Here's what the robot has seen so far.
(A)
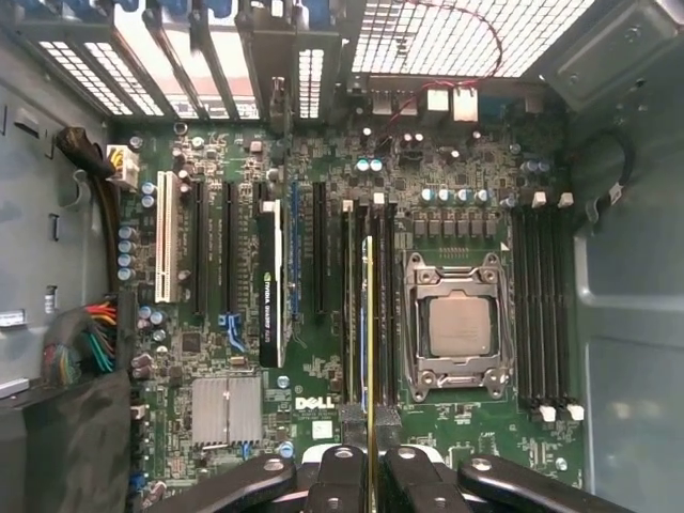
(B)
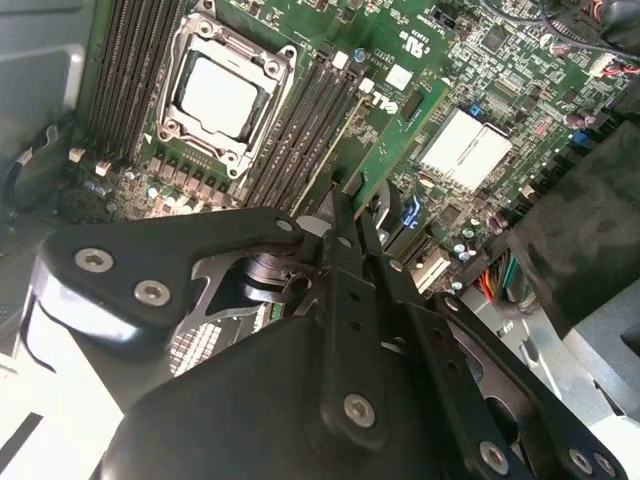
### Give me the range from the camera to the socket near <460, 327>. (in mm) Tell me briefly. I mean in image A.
The socket near <460, 327> is at a depth of 292 mm.

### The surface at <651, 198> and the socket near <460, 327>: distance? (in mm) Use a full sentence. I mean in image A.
In the real scene, the surface at <651, 198> and the socket near <460, 327> are separated by 138 mm, point to point.

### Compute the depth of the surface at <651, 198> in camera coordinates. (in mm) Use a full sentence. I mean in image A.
The camera is separated from the surface at <651, 198> by 246 mm.

